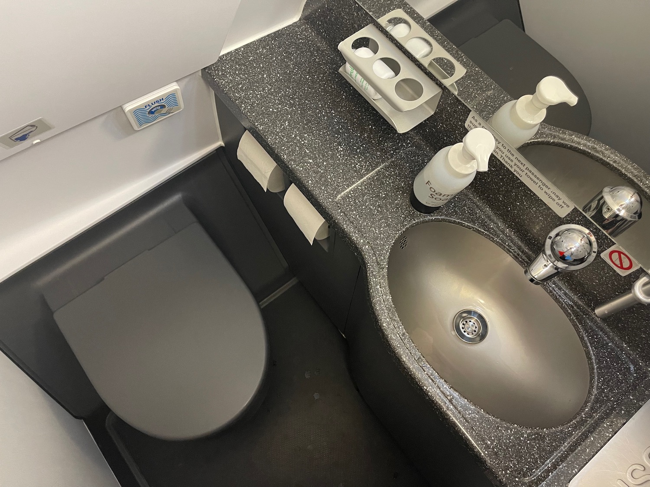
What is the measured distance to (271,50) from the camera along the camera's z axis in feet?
3.17

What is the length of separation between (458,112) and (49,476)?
1155 mm

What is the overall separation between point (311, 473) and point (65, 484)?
2.24ft

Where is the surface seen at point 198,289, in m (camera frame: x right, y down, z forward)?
(-0.33, 0.12, 1.04)

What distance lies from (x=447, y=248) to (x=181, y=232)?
2.29 ft

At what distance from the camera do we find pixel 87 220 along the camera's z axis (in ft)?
3.60

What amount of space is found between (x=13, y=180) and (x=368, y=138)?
2.46ft

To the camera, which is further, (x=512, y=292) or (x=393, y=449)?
(x=393, y=449)

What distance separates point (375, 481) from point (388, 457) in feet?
0.27

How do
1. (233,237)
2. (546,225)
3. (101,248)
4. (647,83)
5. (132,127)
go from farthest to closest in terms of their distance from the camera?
(233,237) > (101,248) > (132,127) > (546,225) > (647,83)

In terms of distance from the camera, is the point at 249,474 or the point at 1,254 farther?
the point at 249,474

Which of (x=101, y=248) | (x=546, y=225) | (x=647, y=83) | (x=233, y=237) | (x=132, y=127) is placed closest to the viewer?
(x=647, y=83)

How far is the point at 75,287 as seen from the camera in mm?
1063

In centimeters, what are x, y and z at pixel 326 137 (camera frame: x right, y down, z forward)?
(0, -23, 87)

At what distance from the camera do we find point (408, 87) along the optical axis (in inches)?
31.4

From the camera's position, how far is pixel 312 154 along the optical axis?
0.85 m

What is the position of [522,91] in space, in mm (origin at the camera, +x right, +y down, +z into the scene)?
(334, -256, 675)

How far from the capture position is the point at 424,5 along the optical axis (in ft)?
2.52

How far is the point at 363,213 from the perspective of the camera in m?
0.79

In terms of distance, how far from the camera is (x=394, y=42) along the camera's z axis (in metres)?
0.81

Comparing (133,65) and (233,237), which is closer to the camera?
(133,65)

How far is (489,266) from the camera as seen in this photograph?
0.82 metres

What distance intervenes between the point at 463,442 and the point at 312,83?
0.79 meters
